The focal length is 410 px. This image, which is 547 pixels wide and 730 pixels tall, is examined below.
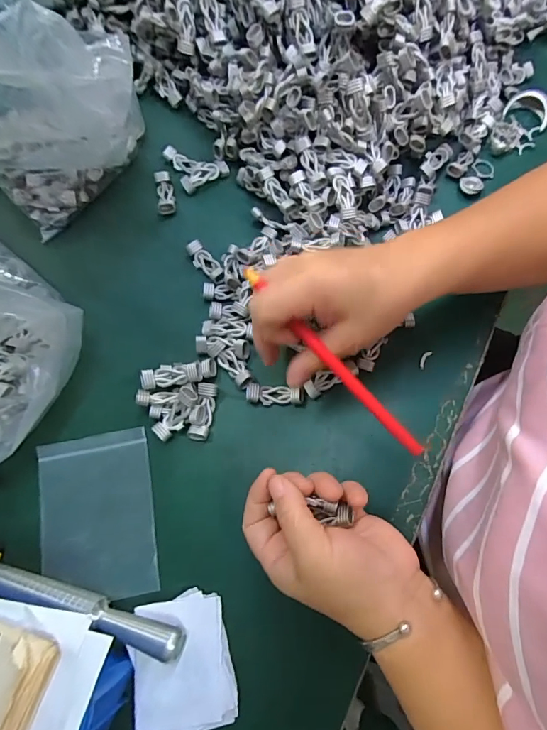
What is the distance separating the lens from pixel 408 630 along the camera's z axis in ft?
0.644

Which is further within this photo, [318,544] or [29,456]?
[29,456]

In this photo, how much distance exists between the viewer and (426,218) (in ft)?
1.237

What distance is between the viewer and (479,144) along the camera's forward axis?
0.391m

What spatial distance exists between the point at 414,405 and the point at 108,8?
0.481 m

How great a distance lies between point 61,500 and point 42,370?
0.097m

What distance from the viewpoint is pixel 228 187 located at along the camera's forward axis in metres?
0.428

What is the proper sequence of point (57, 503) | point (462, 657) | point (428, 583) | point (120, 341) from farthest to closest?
point (120, 341) → point (57, 503) → point (428, 583) → point (462, 657)

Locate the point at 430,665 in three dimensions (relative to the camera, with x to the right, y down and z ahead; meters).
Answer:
(0.084, 0.161, 0.190)

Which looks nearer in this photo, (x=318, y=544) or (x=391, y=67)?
(x=318, y=544)

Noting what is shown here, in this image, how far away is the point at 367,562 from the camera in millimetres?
210

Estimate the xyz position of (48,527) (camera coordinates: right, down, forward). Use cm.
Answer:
(-15.9, 12.3, 32.2)

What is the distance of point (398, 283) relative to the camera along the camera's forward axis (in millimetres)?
259

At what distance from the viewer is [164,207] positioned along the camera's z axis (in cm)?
42.0

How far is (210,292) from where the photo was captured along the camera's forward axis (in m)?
0.380

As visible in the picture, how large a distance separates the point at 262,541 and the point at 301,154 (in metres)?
0.323

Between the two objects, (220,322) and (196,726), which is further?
(220,322)

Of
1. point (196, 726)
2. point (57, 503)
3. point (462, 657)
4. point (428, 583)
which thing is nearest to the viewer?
point (462, 657)

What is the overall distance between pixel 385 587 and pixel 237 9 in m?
0.475

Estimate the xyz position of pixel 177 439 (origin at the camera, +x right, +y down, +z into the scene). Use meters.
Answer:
(-0.070, 0.062, 0.336)

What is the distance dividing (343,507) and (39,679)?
17.5 cm

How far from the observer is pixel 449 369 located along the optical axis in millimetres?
326

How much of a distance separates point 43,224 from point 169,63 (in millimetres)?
208
